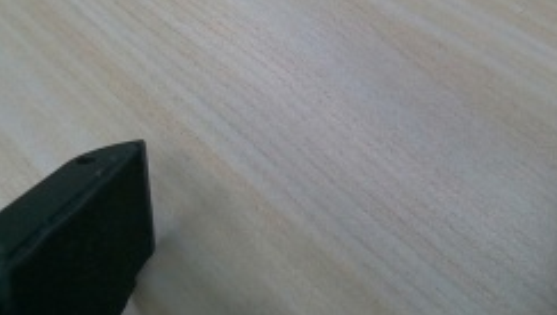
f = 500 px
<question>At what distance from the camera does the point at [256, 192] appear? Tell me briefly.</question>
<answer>Approximately 108 mm.</answer>
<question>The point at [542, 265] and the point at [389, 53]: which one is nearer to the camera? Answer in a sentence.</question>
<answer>The point at [542, 265] is in front.</answer>
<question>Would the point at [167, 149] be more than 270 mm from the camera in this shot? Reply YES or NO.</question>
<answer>NO.</answer>
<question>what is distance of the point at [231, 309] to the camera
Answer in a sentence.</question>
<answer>I'd say 99 mm.</answer>
